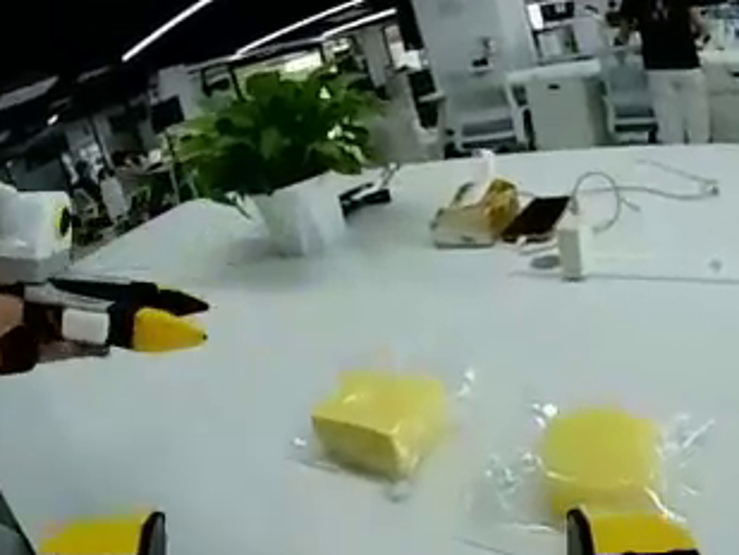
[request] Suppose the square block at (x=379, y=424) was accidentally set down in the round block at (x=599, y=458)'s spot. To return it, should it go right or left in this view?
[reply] Left.
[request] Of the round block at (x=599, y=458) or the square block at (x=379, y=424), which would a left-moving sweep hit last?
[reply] The square block.
